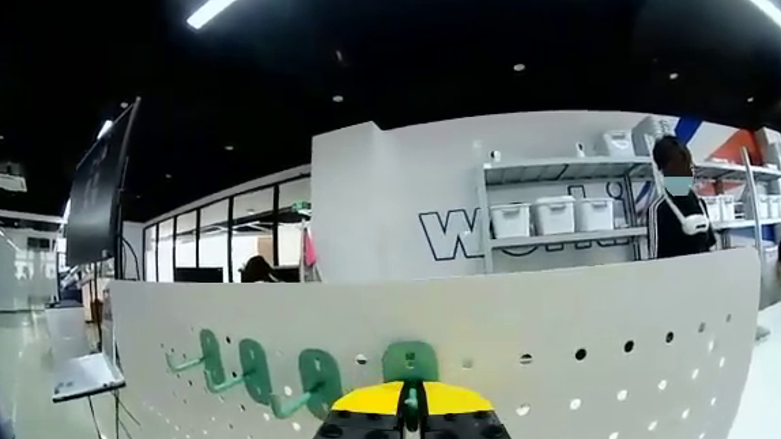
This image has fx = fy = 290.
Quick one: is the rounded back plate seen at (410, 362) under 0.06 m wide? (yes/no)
yes

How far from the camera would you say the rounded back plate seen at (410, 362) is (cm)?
12 cm

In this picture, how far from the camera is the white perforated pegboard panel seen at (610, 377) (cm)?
10 cm

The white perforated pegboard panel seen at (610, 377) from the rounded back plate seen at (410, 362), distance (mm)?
96 mm

